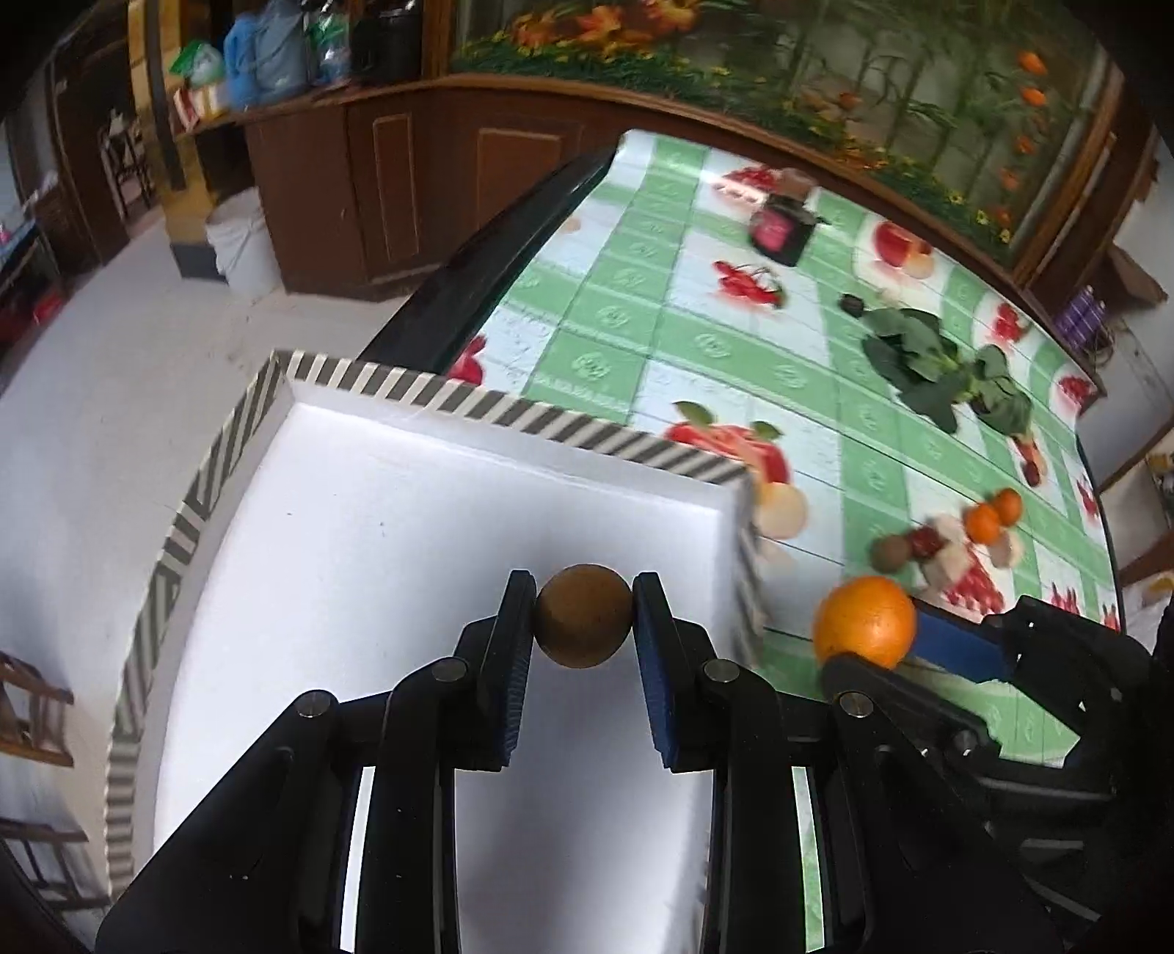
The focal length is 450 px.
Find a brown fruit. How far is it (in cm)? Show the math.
Position in the image: (585, 604)
Opposite edges: (583, 564), (583, 668)
Size in pixels = 668 - 564 = 104 px
True size: about 2.7 cm
Distance = focal length * true size / size in pixels = 450 * 2.7 / 104 = 11.7 cm
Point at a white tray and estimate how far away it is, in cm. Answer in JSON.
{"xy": [360, 514], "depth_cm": 17.7}
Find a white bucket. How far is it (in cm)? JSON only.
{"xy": [238, 233], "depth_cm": 105.9}
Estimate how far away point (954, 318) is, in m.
0.393
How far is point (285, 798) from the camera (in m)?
0.042
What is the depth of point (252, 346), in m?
1.180
